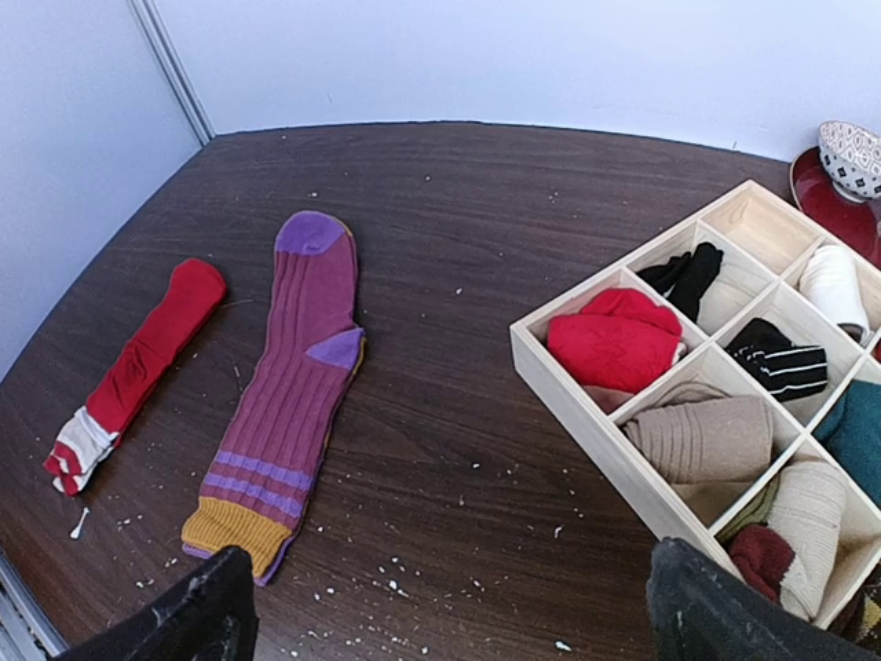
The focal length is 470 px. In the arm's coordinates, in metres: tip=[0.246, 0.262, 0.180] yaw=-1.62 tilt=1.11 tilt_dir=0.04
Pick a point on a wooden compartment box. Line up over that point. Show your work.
Wooden compartment box: pixel (768, 240)
Spot straight below the gripper: (509, 621)
Offset right in the picture ≈ 0.255 m
Offset up in the picture ≈ 0.253 m
Picture right, in the arm's axes = (cos(yaw), sin(yaw)) = (cos(-1.62), sin(-1.62)) = (-0.049, -0.999)
Picture up, in the arm's axes = (-sin(yaw), cos(yaw)) = (0.999, -0.049)
Move = offset right × picture right + offset up × picture up = 0.255 × (-0.049, -0.999) + 0.253 × (0.999, -0.049) = (0.240, -0.267) m
New position = tip + move = (0.246, 0.262) + (0.240, -0.267) = (0.486, -0.005) m
Distance to move = √(0.240² + (-0.267)²) = 0.359 m
Already lined up (within 0.02 m)? 0.359 ≥ 0.02, so no
